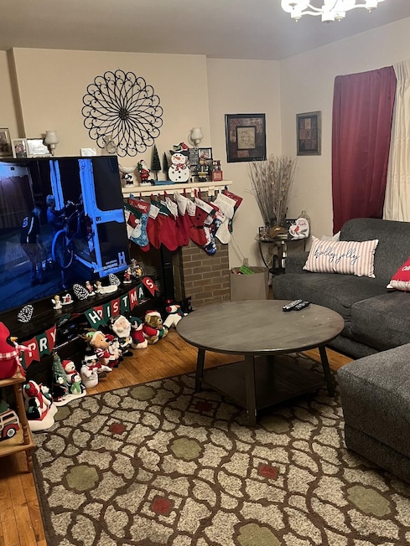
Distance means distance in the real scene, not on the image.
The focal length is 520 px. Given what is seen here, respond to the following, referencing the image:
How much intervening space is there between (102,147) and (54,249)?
1.36 meters

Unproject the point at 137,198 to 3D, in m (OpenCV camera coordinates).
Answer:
(-0.55, -0.61, 4.29)

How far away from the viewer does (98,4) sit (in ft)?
9.71

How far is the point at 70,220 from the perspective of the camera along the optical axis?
3.49 metres

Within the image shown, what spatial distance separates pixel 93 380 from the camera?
3.13 meters

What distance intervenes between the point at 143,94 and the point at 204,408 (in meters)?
2.81

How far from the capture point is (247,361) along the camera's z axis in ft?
8.12

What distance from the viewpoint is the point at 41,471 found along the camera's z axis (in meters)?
2.31

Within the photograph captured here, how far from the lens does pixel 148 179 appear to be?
4379 millimetres

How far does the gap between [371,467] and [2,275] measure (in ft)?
7.03

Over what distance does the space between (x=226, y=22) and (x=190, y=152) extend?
136cm

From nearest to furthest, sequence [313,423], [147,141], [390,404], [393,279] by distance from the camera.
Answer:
[390,404] → [313,423] → [393,279] → [147,141]

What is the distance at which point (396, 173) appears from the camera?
389 cm

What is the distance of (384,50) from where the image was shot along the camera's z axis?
3.90 meters

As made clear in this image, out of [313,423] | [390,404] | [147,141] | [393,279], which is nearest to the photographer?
[390,404]

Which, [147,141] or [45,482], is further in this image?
[147,141]

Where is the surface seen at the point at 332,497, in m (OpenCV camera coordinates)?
(0.50, 0.88, 1.97)

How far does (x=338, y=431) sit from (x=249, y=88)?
3.66 metres

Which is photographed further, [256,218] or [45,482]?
[256,218]

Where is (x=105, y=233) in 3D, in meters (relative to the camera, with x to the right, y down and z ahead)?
(-0.72, -0.29, 3.80)

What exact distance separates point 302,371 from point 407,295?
2.75ft

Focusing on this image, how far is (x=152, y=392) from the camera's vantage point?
119 inches

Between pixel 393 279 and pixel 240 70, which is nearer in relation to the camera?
pixel 393 279
